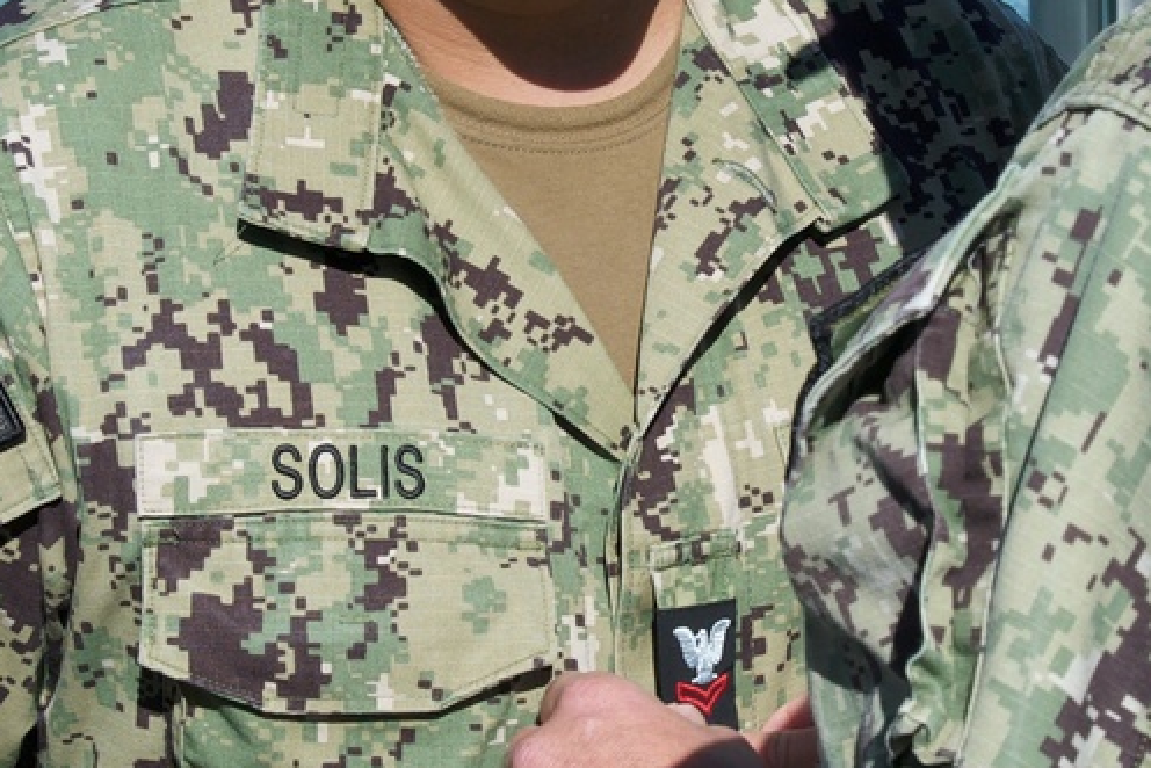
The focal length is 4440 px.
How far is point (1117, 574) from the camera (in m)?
1.095
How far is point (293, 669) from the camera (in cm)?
143.7
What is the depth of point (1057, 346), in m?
1.107
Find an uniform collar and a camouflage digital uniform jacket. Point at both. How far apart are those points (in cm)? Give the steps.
Uniform collar: at (446, 209), depth ≈ 151.2 cm
Camouflage digital uniform jacket: at (284, 706), depth ≈ 143.7 cm
Difference in the image plane ≈ 17.0 cm
Depth difference = 151.2 - 143.7 = 7.5 cm
Distance = √(difference in the image plane² + depth difference²) = √(17.0² + 7.5²) = 18.6 cm
